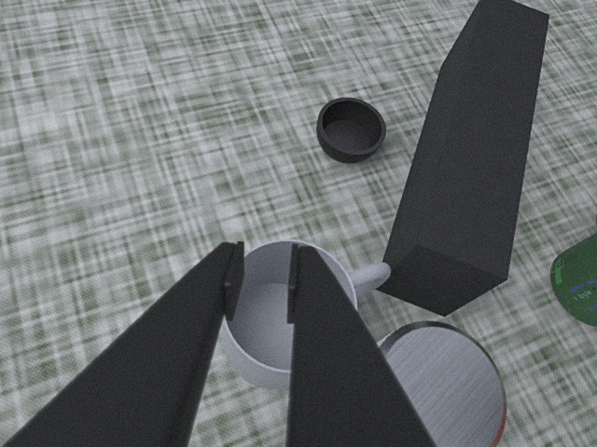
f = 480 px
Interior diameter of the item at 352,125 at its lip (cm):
5.1 cm
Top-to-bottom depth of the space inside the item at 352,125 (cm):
2.1 cm
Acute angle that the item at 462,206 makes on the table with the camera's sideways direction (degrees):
70°
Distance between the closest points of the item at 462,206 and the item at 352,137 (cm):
3.2 cm
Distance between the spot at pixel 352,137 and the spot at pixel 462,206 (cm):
14.6 cm
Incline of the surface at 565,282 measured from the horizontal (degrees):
90°
